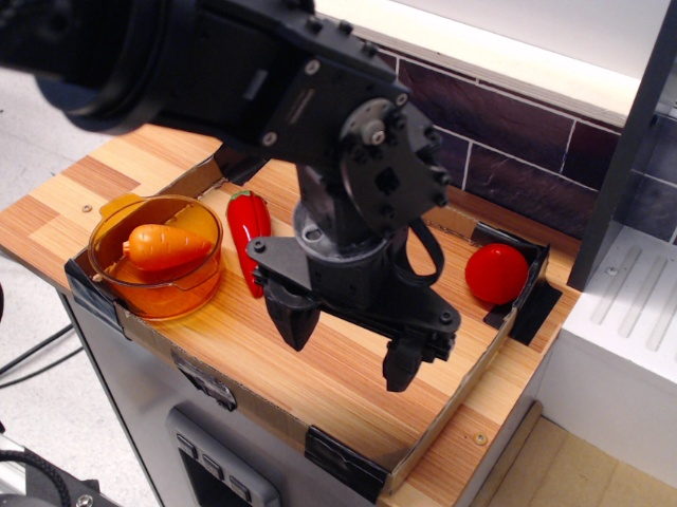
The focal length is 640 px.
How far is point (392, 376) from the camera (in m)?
0.31
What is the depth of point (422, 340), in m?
0.28
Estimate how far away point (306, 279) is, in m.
0.28
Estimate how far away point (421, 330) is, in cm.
28.0
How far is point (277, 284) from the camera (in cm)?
30.0
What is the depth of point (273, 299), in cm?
29.9
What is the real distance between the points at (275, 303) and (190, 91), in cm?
16.6
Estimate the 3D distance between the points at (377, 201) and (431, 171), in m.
0.02
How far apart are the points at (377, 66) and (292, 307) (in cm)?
15.6
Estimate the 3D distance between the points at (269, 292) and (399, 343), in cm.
6.5
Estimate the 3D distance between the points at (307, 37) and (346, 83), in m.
0.02
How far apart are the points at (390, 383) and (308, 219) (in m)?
0.11
